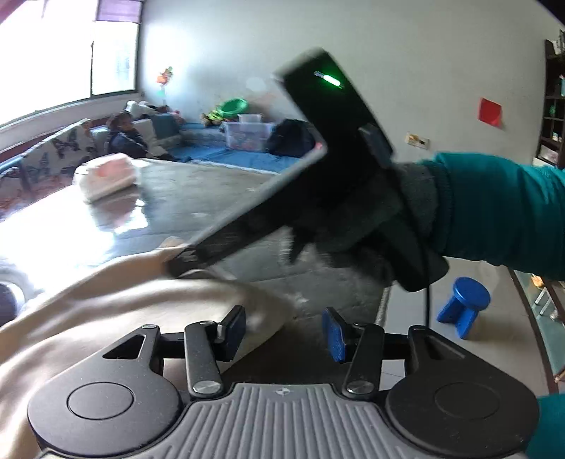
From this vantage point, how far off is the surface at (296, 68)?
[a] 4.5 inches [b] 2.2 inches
a
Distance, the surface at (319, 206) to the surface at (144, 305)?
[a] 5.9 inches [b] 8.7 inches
a
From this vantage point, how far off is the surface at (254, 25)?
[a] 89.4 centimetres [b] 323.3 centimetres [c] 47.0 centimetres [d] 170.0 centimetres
d
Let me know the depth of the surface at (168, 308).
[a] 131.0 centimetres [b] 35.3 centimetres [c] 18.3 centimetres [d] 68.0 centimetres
c
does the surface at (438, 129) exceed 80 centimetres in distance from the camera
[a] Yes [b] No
a
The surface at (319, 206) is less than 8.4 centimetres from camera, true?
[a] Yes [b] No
b
